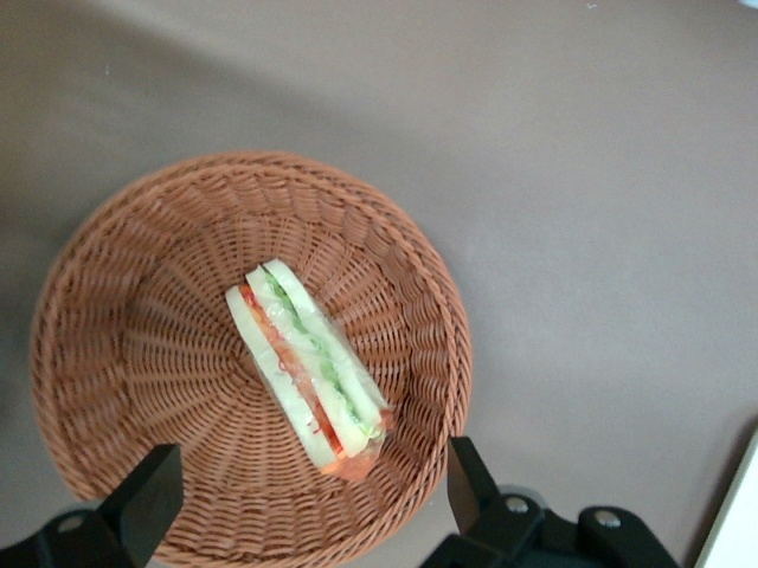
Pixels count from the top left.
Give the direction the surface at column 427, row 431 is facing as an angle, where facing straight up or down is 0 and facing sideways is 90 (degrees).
63
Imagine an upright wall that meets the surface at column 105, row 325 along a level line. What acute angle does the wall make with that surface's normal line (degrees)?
52
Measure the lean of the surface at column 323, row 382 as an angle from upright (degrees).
47
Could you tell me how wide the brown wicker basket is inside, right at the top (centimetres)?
26.8
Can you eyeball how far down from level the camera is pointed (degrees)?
85
